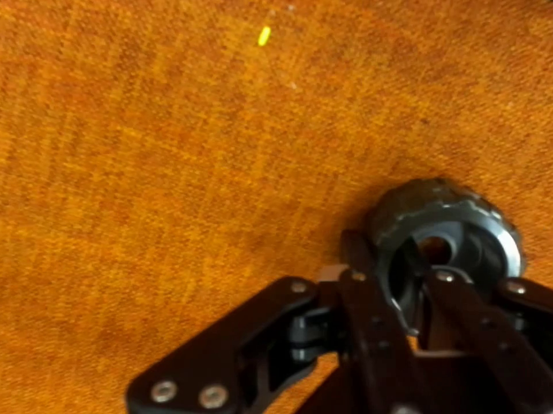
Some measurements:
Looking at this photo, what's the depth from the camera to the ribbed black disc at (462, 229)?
Roughly 15.0 centimeters.
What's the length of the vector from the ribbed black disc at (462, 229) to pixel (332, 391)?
9.1 centimeters or so.
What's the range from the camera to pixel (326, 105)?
I'd say 15.9 centimeters.
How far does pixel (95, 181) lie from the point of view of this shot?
17.0 centimeters from the camera.
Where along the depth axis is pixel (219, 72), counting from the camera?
It's roughly 15.8 centimeters from the lens.
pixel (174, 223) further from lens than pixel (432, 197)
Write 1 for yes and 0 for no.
1
